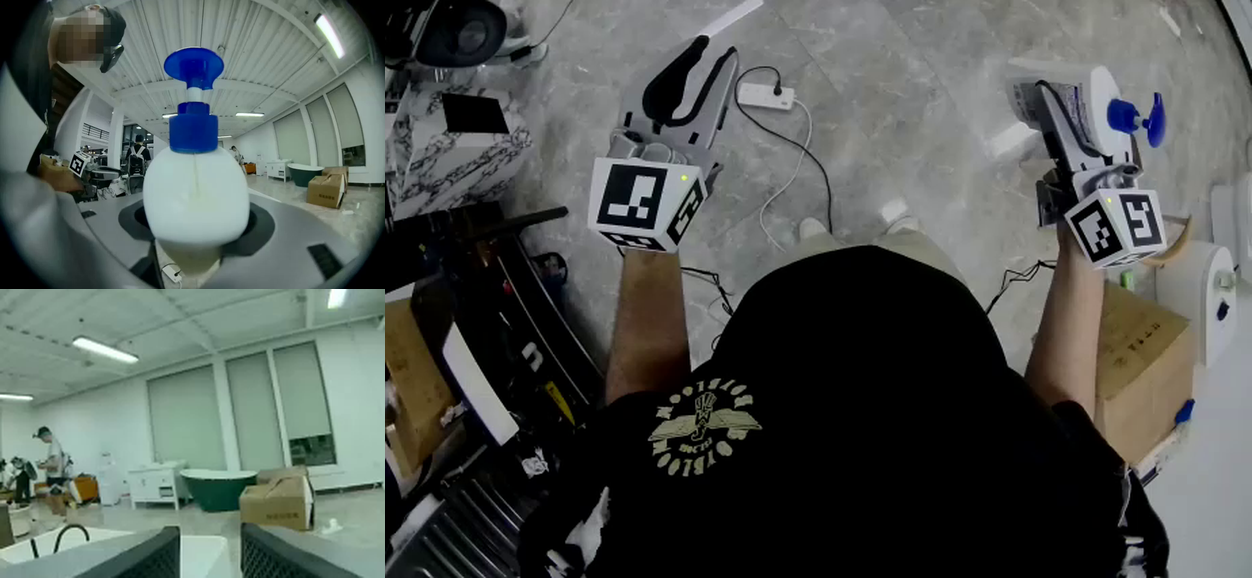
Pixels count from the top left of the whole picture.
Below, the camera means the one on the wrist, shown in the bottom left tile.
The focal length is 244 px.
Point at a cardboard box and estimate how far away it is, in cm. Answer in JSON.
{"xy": [277, 504], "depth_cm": 253.1}
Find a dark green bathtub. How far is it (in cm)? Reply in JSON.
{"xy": [236, 486], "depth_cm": 356.2}
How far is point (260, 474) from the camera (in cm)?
353.0
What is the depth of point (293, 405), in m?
4.08
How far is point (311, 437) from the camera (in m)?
3.95
